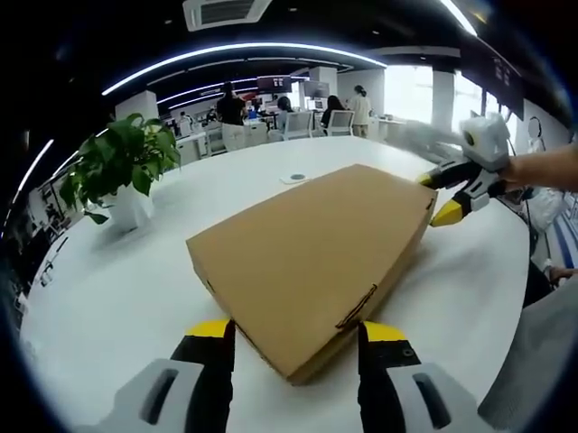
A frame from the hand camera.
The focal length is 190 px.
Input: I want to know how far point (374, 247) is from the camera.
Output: 13.7 centimetres, roughly.
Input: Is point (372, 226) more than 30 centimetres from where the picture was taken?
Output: No.
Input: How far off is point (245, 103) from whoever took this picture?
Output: Its depth is about 213.0 centimetres.
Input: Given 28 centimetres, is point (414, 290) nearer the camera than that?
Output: Yes.
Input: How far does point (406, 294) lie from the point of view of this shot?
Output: It's roughly 20.5 centimetres from the lens.
